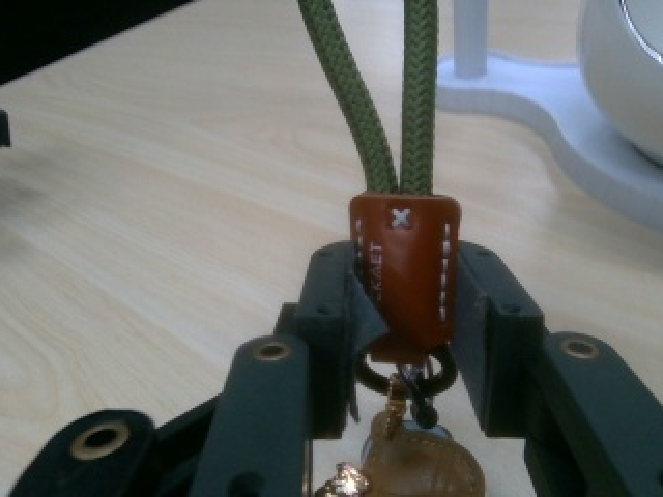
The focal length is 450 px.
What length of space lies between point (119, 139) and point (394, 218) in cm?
31.5

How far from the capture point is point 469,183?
8.73 inches

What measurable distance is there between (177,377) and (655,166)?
8.42 inches

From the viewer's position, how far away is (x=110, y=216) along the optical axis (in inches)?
10.39

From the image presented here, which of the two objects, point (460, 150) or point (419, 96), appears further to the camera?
point (460, 150)

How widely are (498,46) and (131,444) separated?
0.364 m

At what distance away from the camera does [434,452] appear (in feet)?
0.281

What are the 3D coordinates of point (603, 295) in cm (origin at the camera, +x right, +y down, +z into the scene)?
(10.0, 1.7, 15.9)

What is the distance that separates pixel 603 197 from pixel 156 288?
0.206m

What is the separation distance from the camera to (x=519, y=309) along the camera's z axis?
70mm

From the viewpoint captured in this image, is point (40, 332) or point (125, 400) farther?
point (40, 332)

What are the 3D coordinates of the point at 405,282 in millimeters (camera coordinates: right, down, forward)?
(13, 6, 80)

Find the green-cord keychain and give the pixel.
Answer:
(402, 272)

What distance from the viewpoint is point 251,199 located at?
0.813 feet

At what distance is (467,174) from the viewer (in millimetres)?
226

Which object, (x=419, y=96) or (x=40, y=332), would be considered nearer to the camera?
(x=419, y=96)

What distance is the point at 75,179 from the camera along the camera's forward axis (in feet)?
1.000

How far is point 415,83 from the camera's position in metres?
0.078
